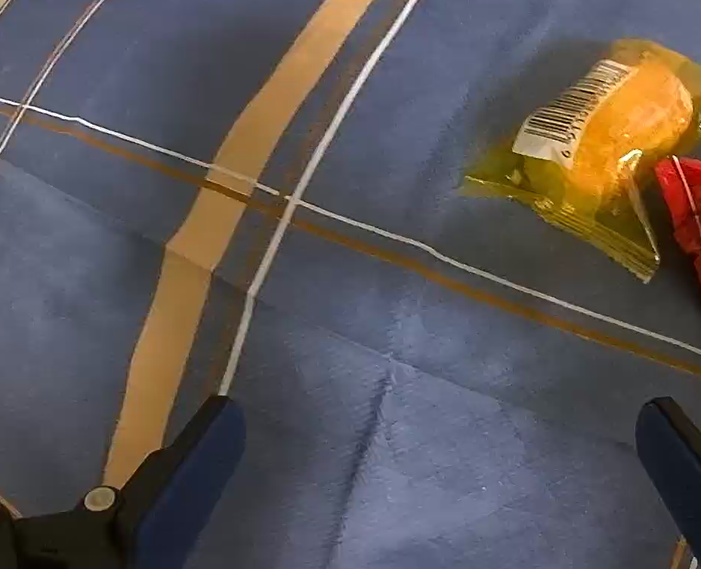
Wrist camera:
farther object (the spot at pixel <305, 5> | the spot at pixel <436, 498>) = spot at pixel <305, 5>
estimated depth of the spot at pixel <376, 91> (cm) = 18.8
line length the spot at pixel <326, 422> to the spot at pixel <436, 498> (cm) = 4.6
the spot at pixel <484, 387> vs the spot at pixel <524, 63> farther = spot at pixel <524, 63>
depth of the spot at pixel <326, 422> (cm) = 15.9
